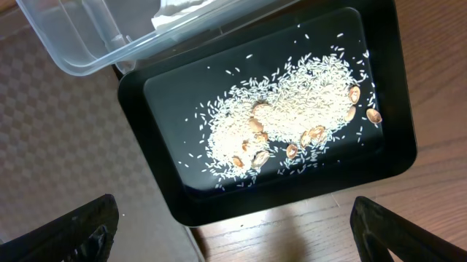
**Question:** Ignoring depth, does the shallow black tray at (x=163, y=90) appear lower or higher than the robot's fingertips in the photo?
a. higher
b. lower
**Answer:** a. higher

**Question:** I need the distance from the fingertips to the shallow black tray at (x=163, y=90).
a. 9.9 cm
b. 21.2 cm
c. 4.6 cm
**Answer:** b. 21.2 cm

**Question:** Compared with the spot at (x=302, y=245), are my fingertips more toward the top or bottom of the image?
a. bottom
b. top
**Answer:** b. top

